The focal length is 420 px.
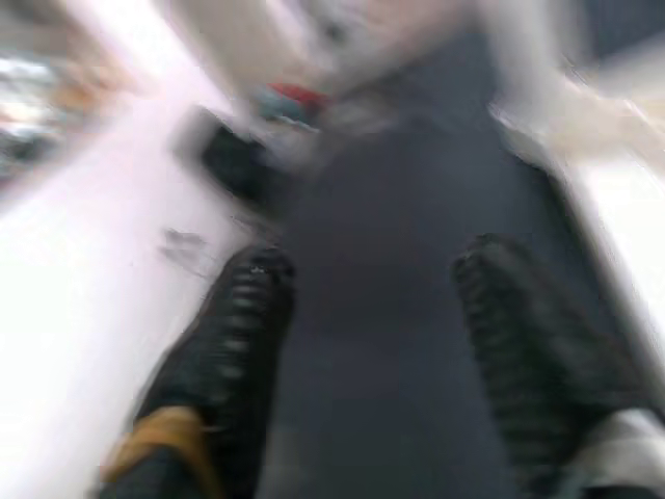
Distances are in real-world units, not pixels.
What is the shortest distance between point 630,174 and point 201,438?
1.077ft

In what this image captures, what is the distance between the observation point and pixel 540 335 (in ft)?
0.216

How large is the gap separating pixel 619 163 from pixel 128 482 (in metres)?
0.350

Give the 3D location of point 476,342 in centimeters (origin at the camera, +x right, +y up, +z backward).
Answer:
(3.0, -2.0, -8.7)

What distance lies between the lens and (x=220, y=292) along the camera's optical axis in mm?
77

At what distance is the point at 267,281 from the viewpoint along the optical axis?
82 mm

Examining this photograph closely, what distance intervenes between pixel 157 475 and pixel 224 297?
2.9 cm

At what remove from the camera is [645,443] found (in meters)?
0.061

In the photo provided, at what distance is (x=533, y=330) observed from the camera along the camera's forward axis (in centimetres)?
6.7

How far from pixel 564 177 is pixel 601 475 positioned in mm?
316

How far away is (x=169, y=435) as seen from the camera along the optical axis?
6.8 cm

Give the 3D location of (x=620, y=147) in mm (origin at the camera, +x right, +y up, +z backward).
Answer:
(213, 73, -308)

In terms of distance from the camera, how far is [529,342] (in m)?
0.067

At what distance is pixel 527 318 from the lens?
69mm

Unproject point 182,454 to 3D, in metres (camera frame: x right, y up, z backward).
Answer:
(-0.024, -0.034, -0.067)

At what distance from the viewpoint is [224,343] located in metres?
0.069
